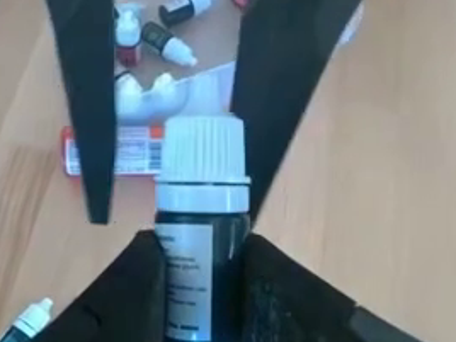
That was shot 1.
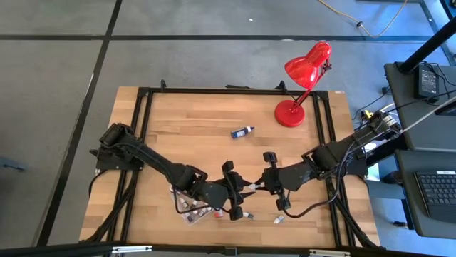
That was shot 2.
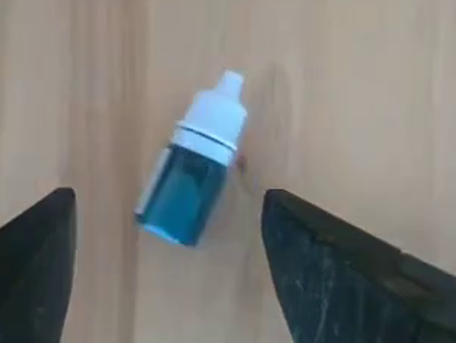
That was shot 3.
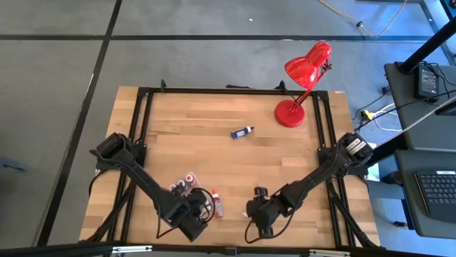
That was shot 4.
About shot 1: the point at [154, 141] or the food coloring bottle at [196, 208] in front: food coloring bottle at [196, 208]
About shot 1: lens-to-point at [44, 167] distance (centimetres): 37.1
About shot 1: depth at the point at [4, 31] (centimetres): 41.7
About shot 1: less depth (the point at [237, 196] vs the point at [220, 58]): point at [237, 196]
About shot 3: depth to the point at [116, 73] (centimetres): 14.8
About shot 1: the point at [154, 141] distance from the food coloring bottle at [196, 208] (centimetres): 26.3
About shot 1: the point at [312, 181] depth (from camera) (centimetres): 40.0
